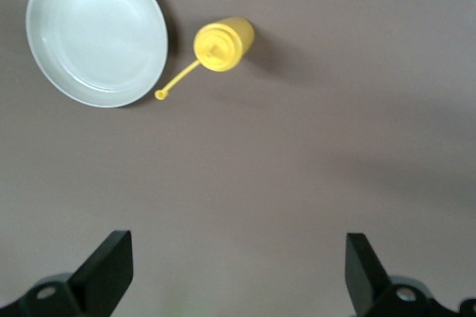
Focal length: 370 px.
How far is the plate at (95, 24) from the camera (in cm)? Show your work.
True span ≈ 19.7 cm
Edge pixels: (26, 33), (166, 33)
Span in pixels = 166 − 26 = 140 px
Depth = focal length × true span ÷ span in pixels = 370 × 19.7 ÷ 140 = 52.1 cm
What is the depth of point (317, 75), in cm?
49.6
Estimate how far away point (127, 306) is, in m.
0.65
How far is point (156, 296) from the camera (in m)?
0.64
